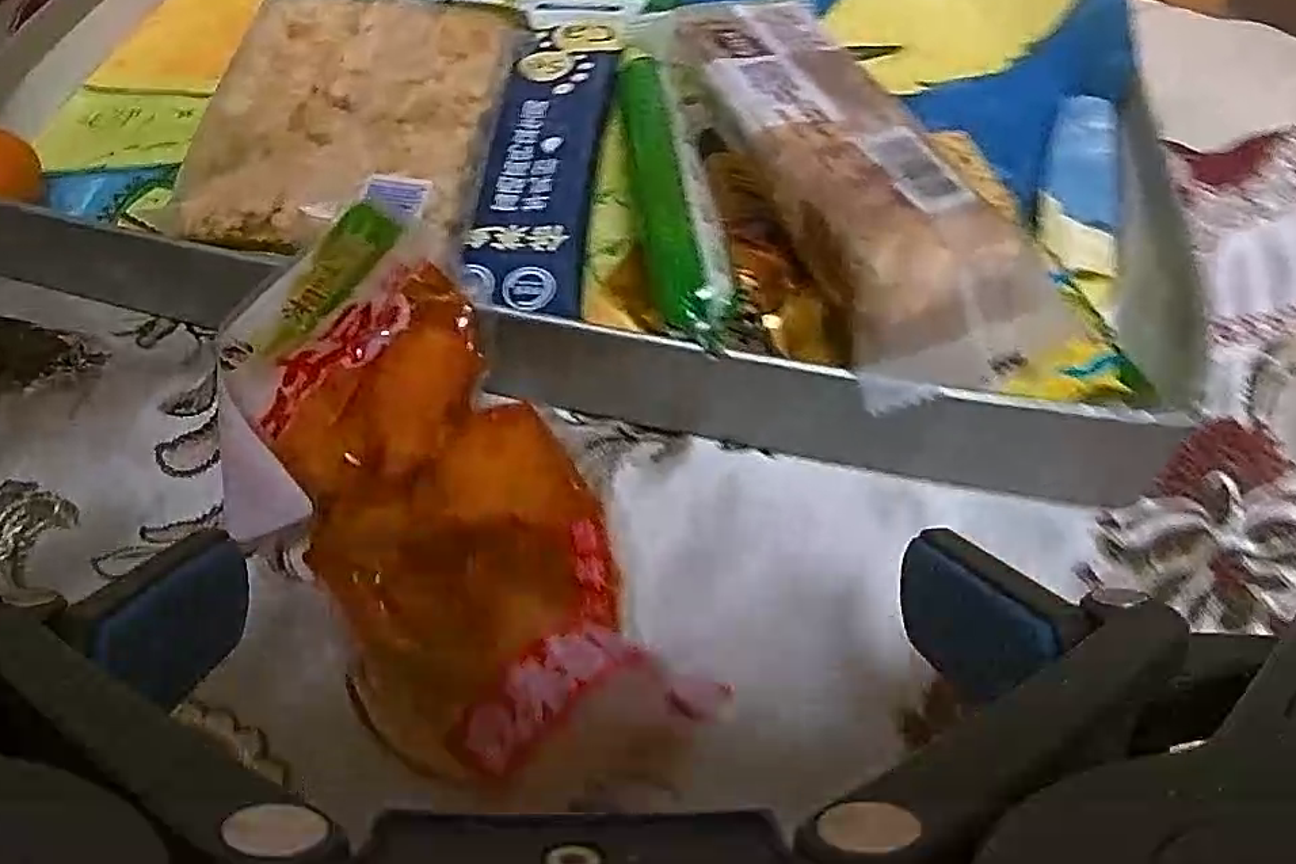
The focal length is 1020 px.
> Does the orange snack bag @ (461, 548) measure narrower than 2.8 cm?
No
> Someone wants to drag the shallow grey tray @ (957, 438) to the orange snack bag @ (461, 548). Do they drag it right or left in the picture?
Left
